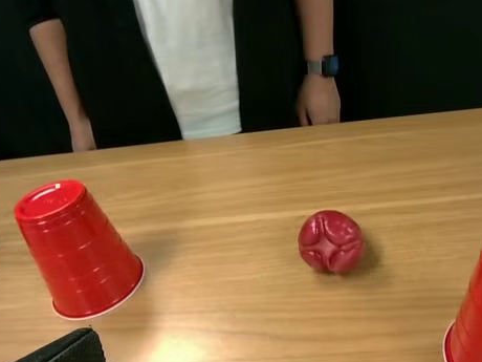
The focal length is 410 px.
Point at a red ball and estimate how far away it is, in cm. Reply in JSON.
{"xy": [329, 237], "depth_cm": 38.0}
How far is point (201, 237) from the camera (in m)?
0.478
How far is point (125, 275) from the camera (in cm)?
41.3
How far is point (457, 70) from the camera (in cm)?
89.3
